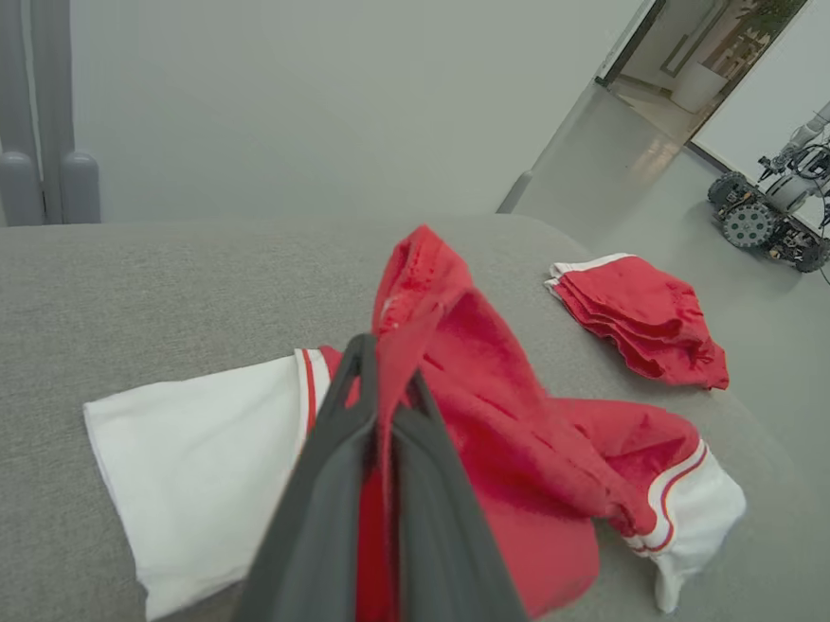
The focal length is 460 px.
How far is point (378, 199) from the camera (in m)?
0.910
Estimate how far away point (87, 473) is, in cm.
20.7
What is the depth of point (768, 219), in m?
2.067
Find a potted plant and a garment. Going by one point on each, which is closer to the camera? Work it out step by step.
Potted plant: pixel (697, 96), depth ~ 359.1 cm
Garment: pixel (634, 304), depth ~ 44.6 cm
Comparison: 44.6 < 359.1
Closer: garment
